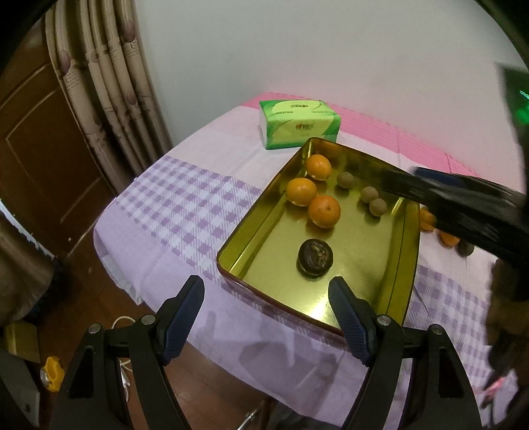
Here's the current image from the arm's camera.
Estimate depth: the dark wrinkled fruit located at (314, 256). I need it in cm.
It's 19.9cm away.
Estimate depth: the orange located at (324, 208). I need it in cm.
It's 22.8cm away.
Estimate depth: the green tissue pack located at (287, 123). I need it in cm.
It's 30.3cm away.
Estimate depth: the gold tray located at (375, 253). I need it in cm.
It's 22.1cm away.
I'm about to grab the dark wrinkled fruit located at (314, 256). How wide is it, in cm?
Approximately 3.7cm.
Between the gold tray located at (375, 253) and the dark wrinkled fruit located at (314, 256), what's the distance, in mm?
Straight line: 87mm.
